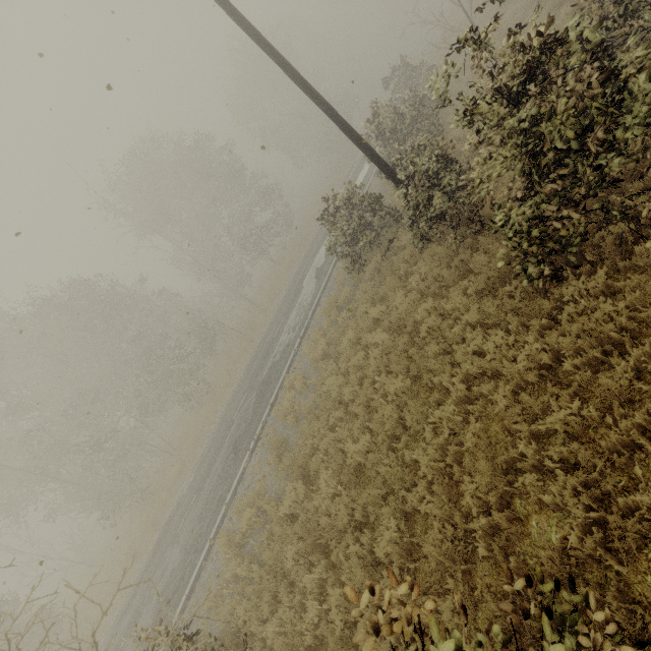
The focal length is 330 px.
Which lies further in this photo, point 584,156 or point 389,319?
point 389,319

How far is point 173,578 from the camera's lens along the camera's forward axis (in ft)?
37.3

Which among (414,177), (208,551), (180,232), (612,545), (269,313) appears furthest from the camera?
(180,232)

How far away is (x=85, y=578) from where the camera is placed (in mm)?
23859

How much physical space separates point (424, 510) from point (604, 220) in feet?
19.5

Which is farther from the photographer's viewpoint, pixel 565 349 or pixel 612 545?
pixel 565 349

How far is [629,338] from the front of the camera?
4.30m

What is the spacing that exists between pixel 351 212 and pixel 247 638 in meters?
12.8

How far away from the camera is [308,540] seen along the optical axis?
672 cm

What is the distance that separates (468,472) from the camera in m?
5.35

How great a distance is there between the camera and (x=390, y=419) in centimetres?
690

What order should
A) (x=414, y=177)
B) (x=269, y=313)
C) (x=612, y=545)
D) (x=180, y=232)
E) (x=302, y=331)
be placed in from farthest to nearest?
(x=180, y=232), (x=269, y=313), (x=302, y=331), (x=414, y=177), (x=612, y=545)

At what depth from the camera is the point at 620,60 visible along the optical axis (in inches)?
165

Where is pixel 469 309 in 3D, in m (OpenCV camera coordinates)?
(3.24, -0.35, 7.32)

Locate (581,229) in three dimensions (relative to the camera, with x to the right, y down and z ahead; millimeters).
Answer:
(3960, -1488, 5039)

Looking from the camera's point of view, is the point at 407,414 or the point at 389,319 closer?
the point at 407,414

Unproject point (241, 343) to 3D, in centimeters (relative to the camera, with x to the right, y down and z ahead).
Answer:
(-683, 145, 2650)

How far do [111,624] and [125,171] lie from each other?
32.0 m

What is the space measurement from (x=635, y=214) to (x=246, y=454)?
12.8 m

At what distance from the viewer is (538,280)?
5.41 meters

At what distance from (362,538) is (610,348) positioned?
4.94 m

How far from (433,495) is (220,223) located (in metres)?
32.5

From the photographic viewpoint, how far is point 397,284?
9.93 m
